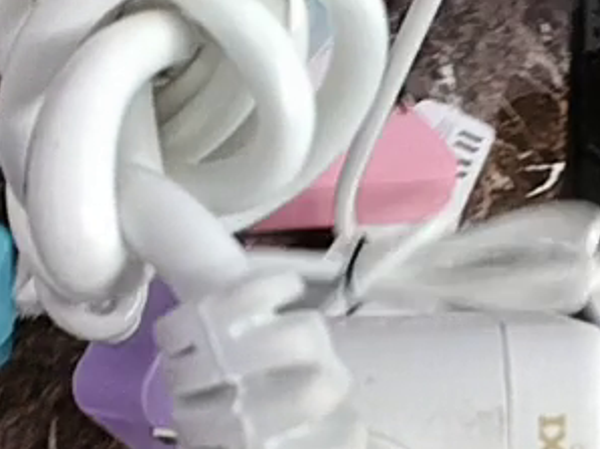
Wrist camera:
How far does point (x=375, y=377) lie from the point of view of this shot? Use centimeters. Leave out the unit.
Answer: 8.0
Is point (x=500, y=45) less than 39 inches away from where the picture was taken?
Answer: Yep
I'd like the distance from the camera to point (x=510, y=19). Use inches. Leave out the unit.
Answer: 20.9
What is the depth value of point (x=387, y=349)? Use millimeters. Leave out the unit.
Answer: 82
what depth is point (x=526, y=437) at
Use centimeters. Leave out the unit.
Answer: 7.5
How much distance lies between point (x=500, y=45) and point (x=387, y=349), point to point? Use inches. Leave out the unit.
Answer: 18.7
